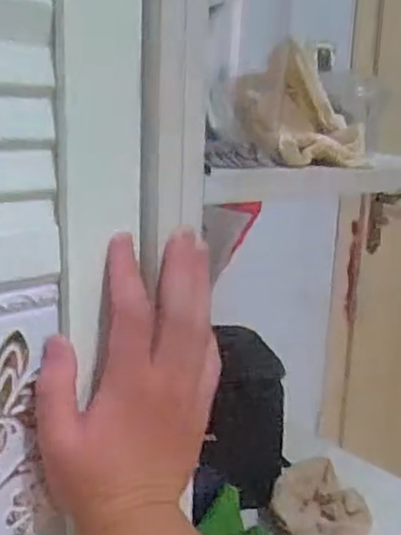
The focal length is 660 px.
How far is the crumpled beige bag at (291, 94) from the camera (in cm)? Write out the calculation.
Endpoints: (277, 45), (362, 165)
Physical span ≈ 11.3 cm
Span in pixels = sqrt((362 - 277)^2 + (165 - 45)^2) = 147 px
Distance from the camera = focal length * physical span / span in pixels = 660 * 11.3 / 147 = 50.7 cm
